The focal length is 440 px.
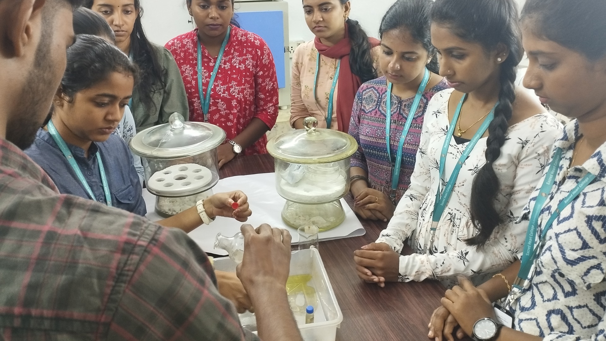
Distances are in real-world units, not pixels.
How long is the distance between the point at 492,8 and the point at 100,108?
1170 millimetres

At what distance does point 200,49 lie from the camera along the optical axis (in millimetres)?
2242

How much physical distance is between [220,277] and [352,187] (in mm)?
893

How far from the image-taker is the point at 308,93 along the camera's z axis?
2438 millimetres

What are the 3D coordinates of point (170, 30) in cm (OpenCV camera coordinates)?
(-115, -122, 387)

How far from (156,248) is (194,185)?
1034 millimetres

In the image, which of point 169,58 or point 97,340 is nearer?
point 97,340

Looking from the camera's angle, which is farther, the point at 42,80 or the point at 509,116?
the point at 509,116

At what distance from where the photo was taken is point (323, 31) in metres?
2.31

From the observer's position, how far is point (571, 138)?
108cm

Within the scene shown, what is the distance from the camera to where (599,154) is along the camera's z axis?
0.93 meters

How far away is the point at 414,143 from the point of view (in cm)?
171

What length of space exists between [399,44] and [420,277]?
88 centimetres

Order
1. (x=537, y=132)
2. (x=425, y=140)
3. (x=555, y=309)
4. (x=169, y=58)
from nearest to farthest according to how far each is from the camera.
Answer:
(x=555, y=309) → (x=537, y=132) → (x=425, y=140) → (x=169, y=58)

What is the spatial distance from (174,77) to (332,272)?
1.29 m

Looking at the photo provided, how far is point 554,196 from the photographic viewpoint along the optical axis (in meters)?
1.04

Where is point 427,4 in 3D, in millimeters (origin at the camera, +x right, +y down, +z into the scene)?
(468, -621, 1663)

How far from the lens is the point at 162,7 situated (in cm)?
379

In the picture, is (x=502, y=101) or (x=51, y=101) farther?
(x=502, y=101)

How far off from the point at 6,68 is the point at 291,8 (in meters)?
3.81

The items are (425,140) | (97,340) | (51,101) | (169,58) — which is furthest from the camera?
(169,58)

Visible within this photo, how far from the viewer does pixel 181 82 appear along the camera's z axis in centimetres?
213

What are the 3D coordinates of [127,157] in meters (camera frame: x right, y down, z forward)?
(-0.63, -0.05, 1.59)
